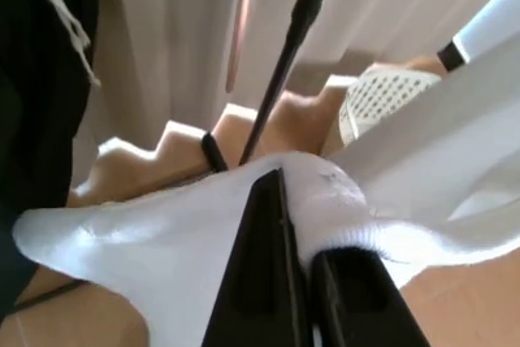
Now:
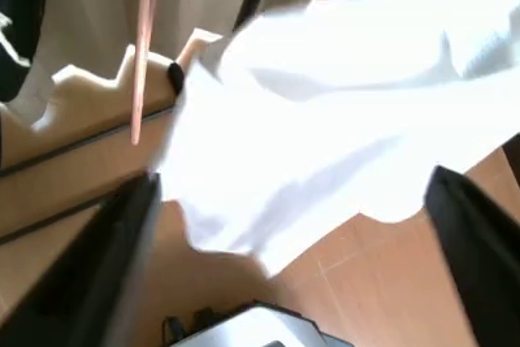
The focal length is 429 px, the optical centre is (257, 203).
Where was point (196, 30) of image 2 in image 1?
[229, 105]
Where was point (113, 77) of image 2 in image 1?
[153, 149]
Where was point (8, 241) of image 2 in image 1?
[44, 301]
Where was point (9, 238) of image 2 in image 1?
[45, 298]
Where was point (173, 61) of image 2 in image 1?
[207, 133]
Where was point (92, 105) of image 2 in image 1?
[132, 173]
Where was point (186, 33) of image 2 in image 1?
[219, 108]
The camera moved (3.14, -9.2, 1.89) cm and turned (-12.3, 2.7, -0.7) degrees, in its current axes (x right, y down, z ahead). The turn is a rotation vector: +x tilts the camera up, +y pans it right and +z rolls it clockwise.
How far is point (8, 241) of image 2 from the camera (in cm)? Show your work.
Same point in image 1: (44, 301)
Lens distortion: small
Corrected for the turn = (44, 301) rotated by (12.3, -2.7, 0.7) degrees = (23, 206)
Shift in y = 206 - 241 = -35 px
Pixels from centre = 206 - 203 = 3 px
Depth = (focal length * move down - pixels from centre * move ahead) / shift = (429 * (-9.2) - 3 * 1.89) / (-35) = (-3946.8 - 5.67) / (-35) = -3952.47 / (-35) = 112.9 cm
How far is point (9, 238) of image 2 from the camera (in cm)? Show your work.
Same point in image 1: (45, 298)
Lens distortion: small
Corrected for the turn = (45, 298) rotated by (12.3, -2.7, 0.7) degrees = (24, 203)
Shift in y = 203 - 238 = -35 px
Pixels from centre = 203 - 203 = 0 px
Depth = (focal length * move down - pixels from centre * move ahead) / shift = (429 * (-9.2) - 0 * 1.89) / (-35) = (-3946.8 - 0) / (-35) = -3946.8 / (-35) = 112.8 cm
